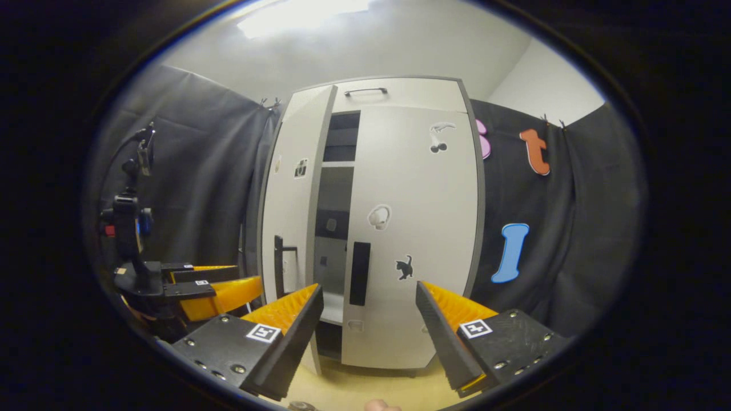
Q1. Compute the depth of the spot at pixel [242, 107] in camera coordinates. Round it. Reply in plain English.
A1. The spot at pixel [242, 107] sits about 65 centimetres away.

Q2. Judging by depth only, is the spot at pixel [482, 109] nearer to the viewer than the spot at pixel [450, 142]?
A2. no

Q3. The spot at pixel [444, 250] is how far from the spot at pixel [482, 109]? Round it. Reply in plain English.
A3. 87 centimetres

